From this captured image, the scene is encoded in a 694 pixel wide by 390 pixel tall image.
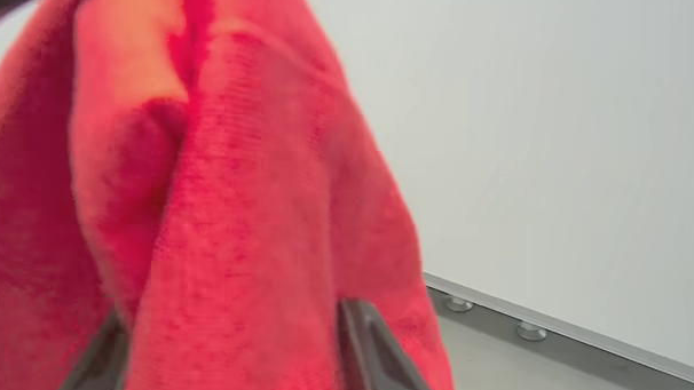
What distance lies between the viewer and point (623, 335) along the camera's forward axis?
2.193 feet

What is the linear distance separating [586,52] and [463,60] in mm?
113

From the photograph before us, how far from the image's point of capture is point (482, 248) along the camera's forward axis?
2.348 ft

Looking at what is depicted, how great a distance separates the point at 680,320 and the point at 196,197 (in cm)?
66.7

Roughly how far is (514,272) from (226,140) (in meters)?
0.669

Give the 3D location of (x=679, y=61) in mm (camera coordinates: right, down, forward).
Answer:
(271, -108, 547)

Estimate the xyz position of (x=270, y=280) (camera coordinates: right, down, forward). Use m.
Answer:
(-0.011, 0.012, 0.080)

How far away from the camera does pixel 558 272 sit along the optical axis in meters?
0.678

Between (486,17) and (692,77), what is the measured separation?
7.14 inches

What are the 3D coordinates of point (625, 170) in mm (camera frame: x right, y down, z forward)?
(258, -19, 601)

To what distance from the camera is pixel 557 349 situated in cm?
78.3

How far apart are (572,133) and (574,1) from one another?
121 millimetres

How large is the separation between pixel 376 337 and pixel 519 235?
617mm

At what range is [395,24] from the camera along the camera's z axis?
0.661 meters

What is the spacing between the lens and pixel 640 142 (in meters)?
0.586

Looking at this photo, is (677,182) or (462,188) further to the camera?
(462,188)

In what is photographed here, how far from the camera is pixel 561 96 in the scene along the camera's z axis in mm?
605

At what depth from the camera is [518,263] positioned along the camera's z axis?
0.699 m

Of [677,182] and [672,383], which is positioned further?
[672,383]

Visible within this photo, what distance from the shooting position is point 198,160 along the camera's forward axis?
0.078 metres
